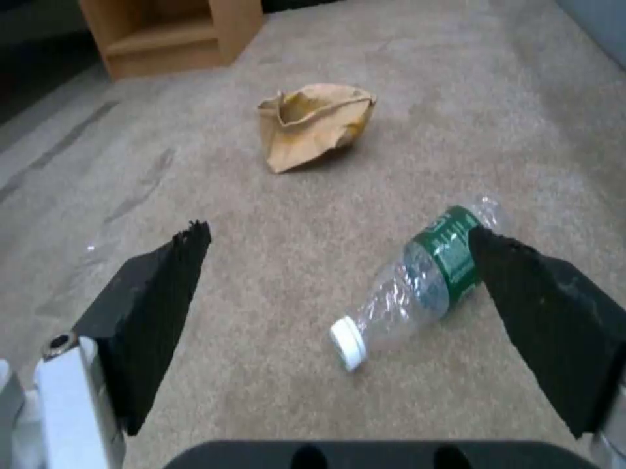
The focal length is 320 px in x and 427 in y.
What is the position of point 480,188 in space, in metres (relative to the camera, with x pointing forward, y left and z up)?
(0.393, -0.208, 0.044)

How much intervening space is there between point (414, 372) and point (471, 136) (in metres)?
0.32

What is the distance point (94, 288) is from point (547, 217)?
54.1 cm

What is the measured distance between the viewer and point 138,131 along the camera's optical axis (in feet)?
2.22

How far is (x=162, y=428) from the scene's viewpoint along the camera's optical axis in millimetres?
274

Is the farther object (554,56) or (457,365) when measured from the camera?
(554,56)

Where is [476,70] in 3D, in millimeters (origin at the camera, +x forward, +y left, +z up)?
(592, -307, 235)

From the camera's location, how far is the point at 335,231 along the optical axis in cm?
38.8

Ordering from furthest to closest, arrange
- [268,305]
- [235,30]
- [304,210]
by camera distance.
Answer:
[235,30] > [304,210] > [268,305]

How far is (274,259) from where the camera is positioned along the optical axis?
37.5 centimetres

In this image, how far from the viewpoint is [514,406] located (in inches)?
9.45

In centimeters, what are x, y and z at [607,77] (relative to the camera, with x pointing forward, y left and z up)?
(49.7, -46.4, 18.7)

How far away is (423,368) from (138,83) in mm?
945

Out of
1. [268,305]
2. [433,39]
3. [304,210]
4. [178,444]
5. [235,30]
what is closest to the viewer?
[178,444]

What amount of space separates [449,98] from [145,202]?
1.710 feet

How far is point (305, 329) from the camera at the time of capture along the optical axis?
31.1 centimetres

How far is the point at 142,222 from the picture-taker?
46.6cm

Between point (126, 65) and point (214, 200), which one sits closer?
point (214, 200)

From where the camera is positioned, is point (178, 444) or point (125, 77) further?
point (125, 77)

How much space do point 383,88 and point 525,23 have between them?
0.37m

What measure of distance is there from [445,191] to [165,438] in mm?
366

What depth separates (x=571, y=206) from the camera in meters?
0.35

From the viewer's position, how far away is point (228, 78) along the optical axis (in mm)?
788
